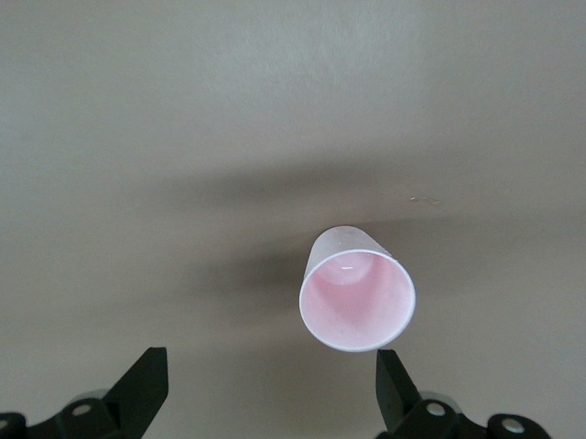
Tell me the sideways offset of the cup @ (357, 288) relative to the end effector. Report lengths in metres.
About 0.064 metres right, I think.
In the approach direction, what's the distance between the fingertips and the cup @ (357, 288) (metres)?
0.144 metres forward.
